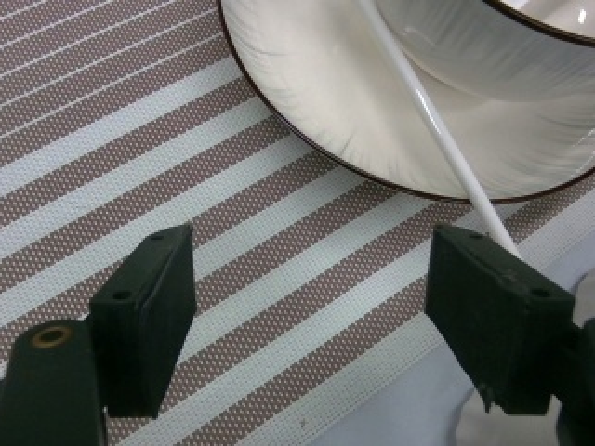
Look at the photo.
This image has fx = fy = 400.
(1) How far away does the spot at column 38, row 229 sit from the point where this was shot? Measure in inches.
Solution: 5.8in
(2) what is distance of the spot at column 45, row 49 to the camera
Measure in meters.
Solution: 0.166m
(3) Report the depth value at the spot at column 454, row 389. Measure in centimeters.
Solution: 15.7cm
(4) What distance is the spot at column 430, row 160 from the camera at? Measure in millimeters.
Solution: 169mm
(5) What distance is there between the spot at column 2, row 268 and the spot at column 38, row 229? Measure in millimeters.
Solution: 18mm
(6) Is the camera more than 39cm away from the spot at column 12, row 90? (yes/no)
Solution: No
